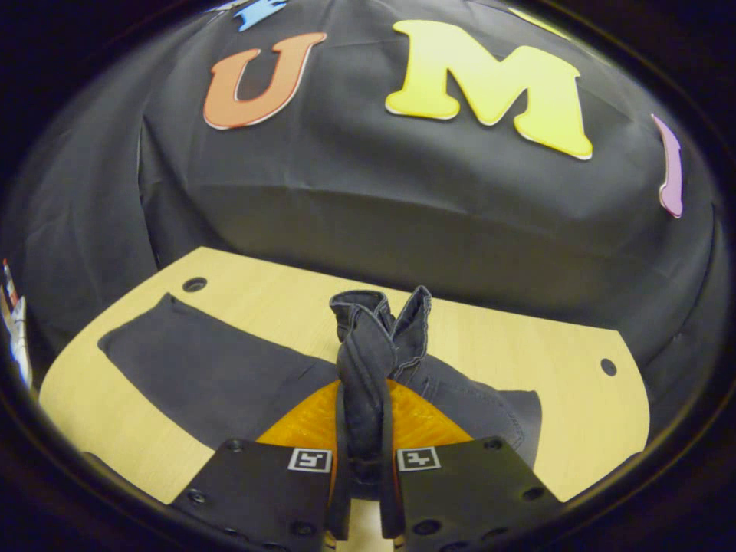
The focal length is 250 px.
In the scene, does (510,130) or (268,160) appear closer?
(510,130)

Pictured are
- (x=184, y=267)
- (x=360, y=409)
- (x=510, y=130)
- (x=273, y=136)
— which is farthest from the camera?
(x=184, y=267)

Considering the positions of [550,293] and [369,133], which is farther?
[550,293]

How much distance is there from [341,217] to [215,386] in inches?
14.55

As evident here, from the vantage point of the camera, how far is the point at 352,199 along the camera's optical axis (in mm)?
413

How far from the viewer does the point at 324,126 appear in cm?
35.3

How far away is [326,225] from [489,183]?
0.30 metres

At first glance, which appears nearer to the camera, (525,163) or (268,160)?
(525,163)

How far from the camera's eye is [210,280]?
0.43 meters

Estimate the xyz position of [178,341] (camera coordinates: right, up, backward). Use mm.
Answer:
(-280, -108, -271)

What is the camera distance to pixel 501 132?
285 millimetres

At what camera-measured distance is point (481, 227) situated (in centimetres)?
37.7

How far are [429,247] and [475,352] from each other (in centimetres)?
21.9

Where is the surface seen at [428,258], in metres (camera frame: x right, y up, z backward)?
(0.111, 0.036, -0.440)

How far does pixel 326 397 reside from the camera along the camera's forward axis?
0.372ft

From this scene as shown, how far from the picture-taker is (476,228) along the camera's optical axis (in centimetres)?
38.2

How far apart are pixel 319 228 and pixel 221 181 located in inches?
10.82

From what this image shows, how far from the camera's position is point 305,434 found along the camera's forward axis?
0.08 meters

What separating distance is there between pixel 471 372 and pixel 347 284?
0.30m

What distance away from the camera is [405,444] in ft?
0.23

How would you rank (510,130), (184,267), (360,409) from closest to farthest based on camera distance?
(360,409) < (510,130) < (184,267)

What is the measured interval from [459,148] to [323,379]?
420 millimetres

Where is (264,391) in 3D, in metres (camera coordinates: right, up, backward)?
(-0.117, -0.149, -0.234)
